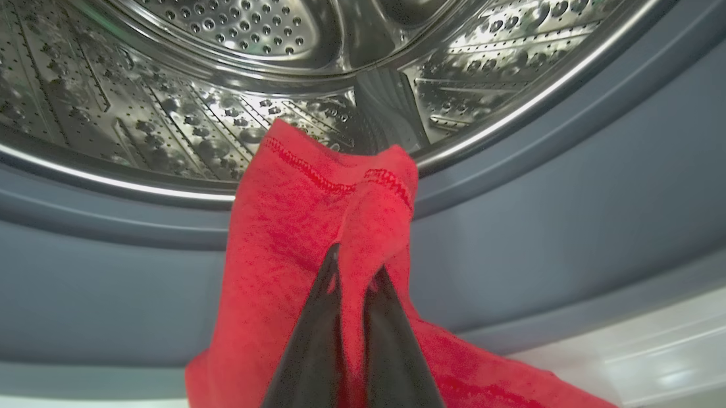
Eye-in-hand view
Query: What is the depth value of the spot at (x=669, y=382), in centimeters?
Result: 13.5 cm
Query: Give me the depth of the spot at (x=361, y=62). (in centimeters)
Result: 36.0 cm
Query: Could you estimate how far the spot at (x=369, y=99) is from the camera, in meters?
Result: 0.335 m
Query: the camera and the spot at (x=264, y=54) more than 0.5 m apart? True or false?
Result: false
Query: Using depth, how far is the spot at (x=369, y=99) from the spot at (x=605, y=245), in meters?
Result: 0.278 m
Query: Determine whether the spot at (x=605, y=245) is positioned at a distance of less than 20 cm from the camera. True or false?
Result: true
